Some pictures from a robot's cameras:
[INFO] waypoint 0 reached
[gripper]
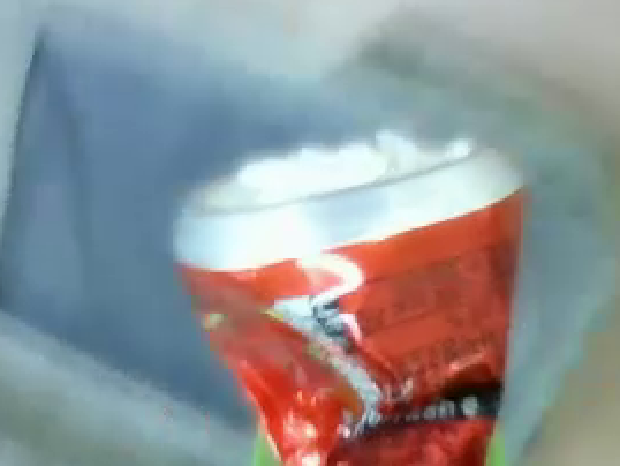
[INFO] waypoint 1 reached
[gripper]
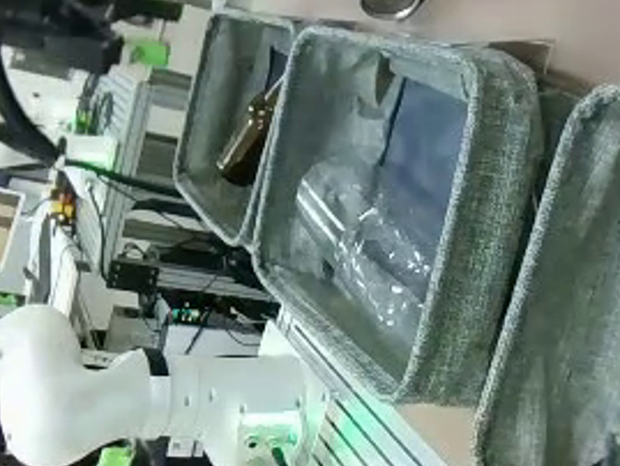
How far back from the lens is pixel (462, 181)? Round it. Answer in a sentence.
In this image, the depth of pixel (462, 181) is roughly 47 centimeters.
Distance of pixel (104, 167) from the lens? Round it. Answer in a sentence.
The distance from the camera to pixel (104, 167) is 242 centimeters.
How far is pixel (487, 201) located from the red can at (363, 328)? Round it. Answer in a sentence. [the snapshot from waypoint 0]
The distance from pixel (487, 201) to the red can at (363, 328) is 2 centimeters.
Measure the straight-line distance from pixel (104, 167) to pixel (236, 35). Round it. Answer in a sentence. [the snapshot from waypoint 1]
The estimated distance from pixel (236, 35) to pixel (104, 167) is 151 centimeters.
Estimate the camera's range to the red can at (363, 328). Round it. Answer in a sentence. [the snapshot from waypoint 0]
The estimated depth of the red can at (363, 328) from the camera is 11 centimeters.
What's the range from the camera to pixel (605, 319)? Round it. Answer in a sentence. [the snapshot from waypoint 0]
The camera sees pixel (605, 319) at a depth of 32 centimeters.
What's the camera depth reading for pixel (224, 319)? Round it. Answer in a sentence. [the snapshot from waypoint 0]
The image puts pixel (224, 319) at a depth of 11 centimeters.
